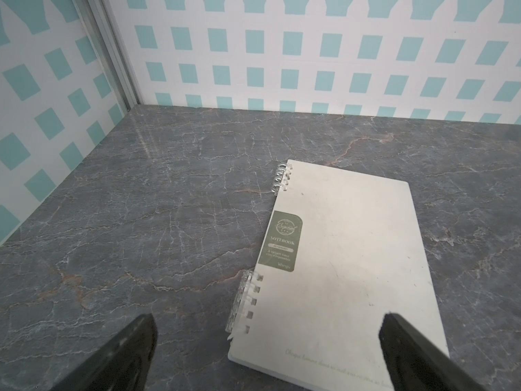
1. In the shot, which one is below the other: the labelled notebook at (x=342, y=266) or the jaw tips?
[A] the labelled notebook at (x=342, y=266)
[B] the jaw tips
B
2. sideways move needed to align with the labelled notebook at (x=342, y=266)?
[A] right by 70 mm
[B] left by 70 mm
A
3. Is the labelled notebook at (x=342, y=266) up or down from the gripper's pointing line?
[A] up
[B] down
B
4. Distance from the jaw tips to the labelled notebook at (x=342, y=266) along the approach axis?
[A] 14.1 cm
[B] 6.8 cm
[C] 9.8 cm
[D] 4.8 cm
C
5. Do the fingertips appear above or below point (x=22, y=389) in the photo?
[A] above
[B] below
A
